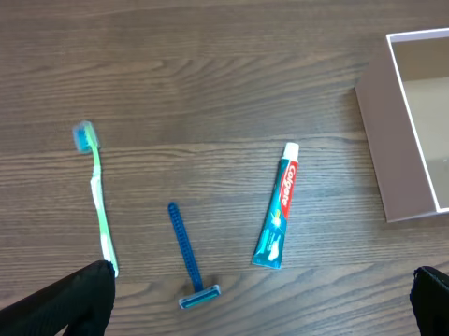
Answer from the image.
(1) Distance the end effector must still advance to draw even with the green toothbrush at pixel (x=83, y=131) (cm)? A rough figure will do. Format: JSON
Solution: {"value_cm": 28}
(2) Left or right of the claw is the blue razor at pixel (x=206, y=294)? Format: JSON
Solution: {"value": "left"}
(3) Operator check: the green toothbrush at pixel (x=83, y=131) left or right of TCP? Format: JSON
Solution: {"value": "left"}
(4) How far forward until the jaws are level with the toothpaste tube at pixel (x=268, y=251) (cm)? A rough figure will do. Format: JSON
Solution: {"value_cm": 19}
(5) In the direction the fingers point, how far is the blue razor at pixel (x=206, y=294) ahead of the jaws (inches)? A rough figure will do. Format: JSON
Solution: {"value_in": 6}
